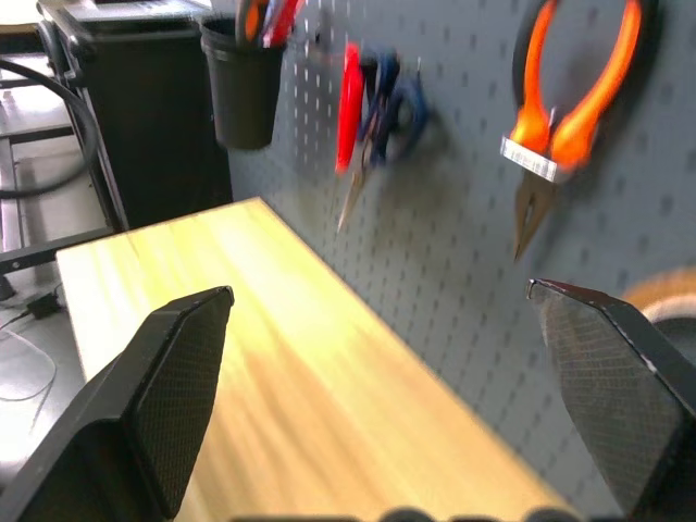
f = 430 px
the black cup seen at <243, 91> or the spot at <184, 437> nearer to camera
spot at <184, 437>

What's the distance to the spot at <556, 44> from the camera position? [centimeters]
22.7

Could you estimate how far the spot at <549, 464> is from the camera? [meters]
0.332

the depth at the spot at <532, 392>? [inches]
12.7

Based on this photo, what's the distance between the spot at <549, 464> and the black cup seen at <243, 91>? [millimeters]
418

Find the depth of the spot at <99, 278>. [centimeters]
52.0

